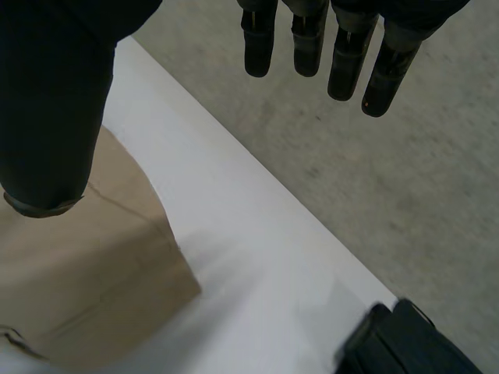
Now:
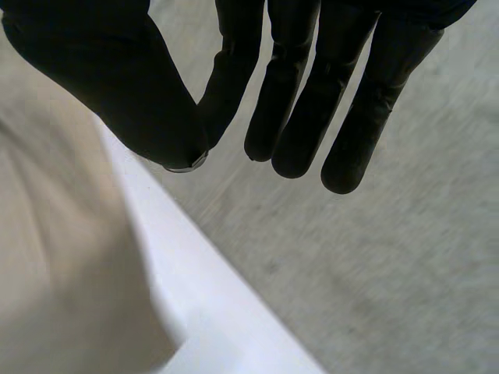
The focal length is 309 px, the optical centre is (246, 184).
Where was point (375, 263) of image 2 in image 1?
[420, 160]
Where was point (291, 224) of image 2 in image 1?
[335, 128]
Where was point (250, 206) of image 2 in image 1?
[292, 114]
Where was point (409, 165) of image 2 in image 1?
[462, 58]
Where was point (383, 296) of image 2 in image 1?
[427, 191]
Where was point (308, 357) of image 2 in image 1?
[349, 253]
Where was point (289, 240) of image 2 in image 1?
[332, 144]
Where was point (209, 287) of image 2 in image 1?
[259, 185]
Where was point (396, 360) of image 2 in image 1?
[436, 249]
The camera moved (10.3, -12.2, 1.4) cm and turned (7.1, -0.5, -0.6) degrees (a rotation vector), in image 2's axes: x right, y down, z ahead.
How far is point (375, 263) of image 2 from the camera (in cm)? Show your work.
Same point in image 1: (420, 160)
Lens distortion: small
With the camera's turn undone = (420, 160) rotated by (-7.1, 0.5, 0.6) degrees = (423, 200)
Shift in y = 200 - 263 = -63 px
Pixels from centre = 200 - 184 = 16 px
Depth = (focal length * move down - pixels from centre * move ahead) / shift = (309 * (-12.2) - 16 * 1.4) / (-63) = (-3769.8 - 22.4) / (-63) = -3792.2 / (-63) = 60.2 cm
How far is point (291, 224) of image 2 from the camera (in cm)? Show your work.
Same point in image 1: (335, 128)
Lens distortion: small
With the camera's turn undone = (335, 128) rotated by (-7.1, 0.5, 0.6) degrees = (337, 168)
Shift in y = 168 - 224 = -56 px
Pixels from centre = 168 - 184 = -16 px
Depth = (focal length * move down - pixels from centre * move ahead) / shift = (309 * (-12.2) - (-16) * 1.4) / (-56) = (-3769.8 - (-22.4)) / (-56) = -3747.4 / (-56) = 66.9 cm
